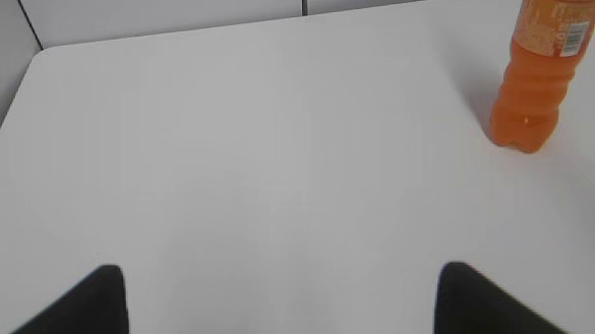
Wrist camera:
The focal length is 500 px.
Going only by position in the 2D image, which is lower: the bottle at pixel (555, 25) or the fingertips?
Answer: The fingertips.
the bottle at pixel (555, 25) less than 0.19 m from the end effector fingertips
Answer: No.
